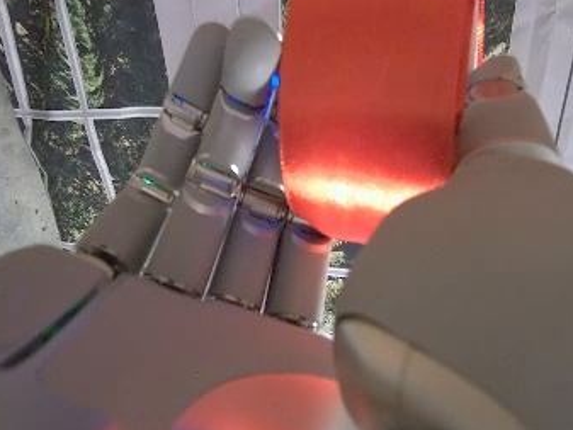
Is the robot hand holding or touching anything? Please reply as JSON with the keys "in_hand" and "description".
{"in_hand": true, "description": "a loop of shiny ribbon-like fabric between the thumb and fingers"}
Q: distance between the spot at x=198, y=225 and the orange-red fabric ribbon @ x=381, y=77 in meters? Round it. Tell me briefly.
Roughly 0.06 meters in a straight line.
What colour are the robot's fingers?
Grey
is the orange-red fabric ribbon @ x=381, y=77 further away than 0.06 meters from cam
Yes
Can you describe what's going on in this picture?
A grey robotic hand with jointed fingers is seen up close, with a wide, shiny strip of orange-red fabric hanging in a loop between its thumb and fingers. Behind it are pale panels and what look like windows with white bars, with greenery showing through. Small blue and green glints of light show on the fingers, and there is a reddish glow on the palm.
